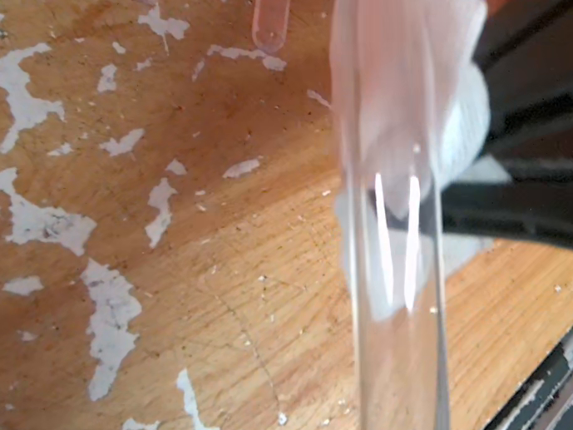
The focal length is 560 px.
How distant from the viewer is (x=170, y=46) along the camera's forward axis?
22.0 centimetres

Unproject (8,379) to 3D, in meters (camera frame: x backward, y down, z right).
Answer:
(-0.182, 0.042, -0.074)

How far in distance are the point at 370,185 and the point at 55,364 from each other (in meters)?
0.127

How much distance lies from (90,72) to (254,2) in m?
0.071

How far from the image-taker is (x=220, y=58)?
8.92 inches

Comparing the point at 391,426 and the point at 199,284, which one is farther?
the point at 199,284

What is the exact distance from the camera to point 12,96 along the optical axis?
19.8 cm

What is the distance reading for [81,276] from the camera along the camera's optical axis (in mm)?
194

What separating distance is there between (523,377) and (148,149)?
183mm

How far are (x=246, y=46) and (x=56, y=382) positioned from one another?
128 millimetres

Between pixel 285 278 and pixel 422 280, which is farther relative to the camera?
pixel 285 278

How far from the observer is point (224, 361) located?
20.3 centimetres

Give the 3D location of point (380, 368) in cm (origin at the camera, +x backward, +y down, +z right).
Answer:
(-9.6, 2.5, 1.7)

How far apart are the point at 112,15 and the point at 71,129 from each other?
0.043 metres

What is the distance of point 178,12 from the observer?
22.4 centimetres

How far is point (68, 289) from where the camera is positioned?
0.192 metres

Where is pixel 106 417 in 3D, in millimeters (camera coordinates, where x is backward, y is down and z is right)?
(-188, 56, -50)

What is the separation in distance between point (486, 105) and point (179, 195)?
0.440 ft

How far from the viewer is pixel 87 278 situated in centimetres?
19.4

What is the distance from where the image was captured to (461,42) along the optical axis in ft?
0.324
